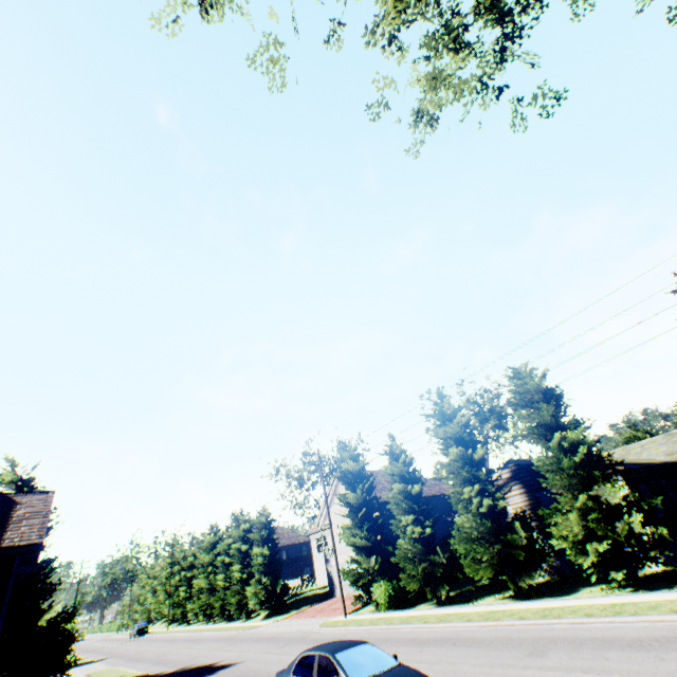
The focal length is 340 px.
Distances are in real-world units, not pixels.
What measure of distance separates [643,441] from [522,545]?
19459 mm

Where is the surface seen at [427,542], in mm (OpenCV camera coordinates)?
(6012, 13695, 22766)

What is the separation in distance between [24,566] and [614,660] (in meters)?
19.7

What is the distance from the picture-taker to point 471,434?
73.5 ft

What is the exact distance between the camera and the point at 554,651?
10078 millimetres

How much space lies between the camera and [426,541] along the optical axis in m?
22.2

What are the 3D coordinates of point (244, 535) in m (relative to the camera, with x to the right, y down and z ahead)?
(-11.87, 25.02, 42.94)

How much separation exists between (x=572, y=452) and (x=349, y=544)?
17.6 m

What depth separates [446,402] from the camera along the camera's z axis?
23000 millimetres

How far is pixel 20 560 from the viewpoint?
13.0 m

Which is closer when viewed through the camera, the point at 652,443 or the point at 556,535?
the point at 556,535

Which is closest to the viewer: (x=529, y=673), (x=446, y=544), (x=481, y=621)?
(x=529, y=673)

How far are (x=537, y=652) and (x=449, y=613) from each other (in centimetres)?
880

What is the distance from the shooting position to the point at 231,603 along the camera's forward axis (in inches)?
1697

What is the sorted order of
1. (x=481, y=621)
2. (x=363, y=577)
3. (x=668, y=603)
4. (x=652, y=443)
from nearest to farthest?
(x=668, y=603), (x=481, y=621), (x=363, y=577), (x=652, y=443)

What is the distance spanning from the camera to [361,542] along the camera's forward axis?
2556 centimetres

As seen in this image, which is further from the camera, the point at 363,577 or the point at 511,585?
the point at 363,577

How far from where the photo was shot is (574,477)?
16109 mm

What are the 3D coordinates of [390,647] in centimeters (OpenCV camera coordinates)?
(223, 1318, 1441)

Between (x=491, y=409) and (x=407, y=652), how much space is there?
31.5m

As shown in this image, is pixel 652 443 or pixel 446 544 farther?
pixel 652 443

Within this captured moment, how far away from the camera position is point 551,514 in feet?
55.7

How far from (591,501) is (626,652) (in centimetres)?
703
